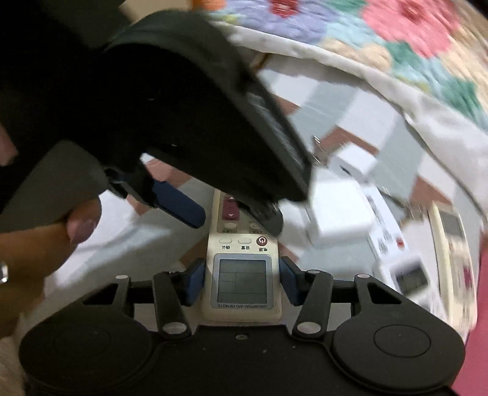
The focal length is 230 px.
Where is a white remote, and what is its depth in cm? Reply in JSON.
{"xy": [243, 288], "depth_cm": 13.1}
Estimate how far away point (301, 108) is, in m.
0.315
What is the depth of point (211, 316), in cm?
12.3
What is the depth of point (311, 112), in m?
0.308
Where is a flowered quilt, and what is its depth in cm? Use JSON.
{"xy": [373, 39], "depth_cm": 20.9}
